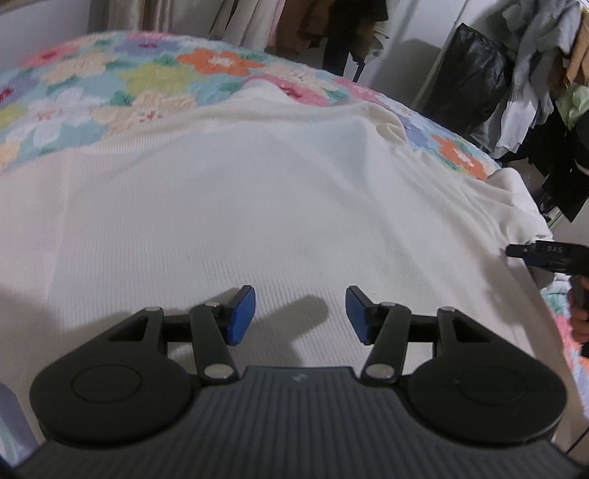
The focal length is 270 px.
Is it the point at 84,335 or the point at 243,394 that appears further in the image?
the point at 84,335

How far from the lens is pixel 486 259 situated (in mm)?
281

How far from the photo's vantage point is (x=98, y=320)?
12.0 centimetres

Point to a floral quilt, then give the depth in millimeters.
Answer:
(122,77), 317 millimeters

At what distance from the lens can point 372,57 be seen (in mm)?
852

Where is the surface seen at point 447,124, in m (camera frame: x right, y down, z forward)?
(0.600, -0.437, 0.934)

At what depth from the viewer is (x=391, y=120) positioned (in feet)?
1.197

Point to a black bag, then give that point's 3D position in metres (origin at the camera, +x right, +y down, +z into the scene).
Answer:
[468, 81], at (0.660, -0.587, 0.801)

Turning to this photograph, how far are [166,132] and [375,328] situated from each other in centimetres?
25.4

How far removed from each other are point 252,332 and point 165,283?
0.196ft

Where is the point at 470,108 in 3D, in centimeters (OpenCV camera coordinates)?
(69.5, -50.0, 87.0)

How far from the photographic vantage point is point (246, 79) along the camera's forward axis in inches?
16.35

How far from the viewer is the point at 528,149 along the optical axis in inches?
39.99

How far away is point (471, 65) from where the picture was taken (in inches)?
29.89

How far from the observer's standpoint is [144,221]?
17.3 centimetres

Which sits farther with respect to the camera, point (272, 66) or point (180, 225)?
point (272, 66)

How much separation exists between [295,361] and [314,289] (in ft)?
0.170

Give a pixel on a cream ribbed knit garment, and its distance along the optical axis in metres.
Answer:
(258,206), 0.214 metres

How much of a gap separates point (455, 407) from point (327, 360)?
0.113 meters

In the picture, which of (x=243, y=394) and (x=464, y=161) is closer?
(x=243, y=394)
